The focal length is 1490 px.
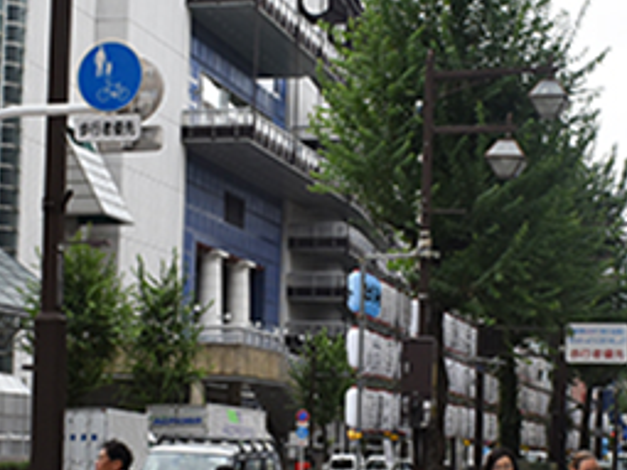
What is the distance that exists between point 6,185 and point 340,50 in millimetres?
34643

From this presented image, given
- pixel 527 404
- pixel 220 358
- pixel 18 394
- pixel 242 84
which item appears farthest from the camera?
pixel 242 84

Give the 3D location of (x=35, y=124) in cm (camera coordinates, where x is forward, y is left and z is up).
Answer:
(5934, 1104, 438)

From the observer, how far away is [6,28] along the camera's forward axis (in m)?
57.0

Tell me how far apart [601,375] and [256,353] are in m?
27.1

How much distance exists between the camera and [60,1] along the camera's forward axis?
30.4 feet

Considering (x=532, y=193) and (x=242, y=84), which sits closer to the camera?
(x=532, y=193)

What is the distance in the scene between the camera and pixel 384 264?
72.6 ft

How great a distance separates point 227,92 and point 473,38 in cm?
5477

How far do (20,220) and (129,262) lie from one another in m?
7.03

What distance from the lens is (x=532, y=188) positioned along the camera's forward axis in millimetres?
22542

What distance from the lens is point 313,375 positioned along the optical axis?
75355mm

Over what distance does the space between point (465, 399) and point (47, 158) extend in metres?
16.0

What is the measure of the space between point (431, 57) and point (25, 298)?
28735 millimetres

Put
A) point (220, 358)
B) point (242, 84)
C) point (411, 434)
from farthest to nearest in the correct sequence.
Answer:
point (242, 84)
point (220, 358)
point (411, 434)

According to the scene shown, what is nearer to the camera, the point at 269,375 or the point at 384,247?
the point at 384,247

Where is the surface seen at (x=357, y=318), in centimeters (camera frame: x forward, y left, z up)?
(1968, -58, -111)

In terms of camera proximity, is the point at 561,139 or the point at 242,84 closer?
the point at 561,139

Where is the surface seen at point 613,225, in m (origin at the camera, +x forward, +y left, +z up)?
(33.63, -6.75, 0.21)

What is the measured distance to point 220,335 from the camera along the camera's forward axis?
6787 centimetres

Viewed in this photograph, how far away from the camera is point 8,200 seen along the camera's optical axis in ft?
188

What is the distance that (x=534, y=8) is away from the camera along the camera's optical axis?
2319 centimetres

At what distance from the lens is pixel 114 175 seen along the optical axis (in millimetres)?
63520
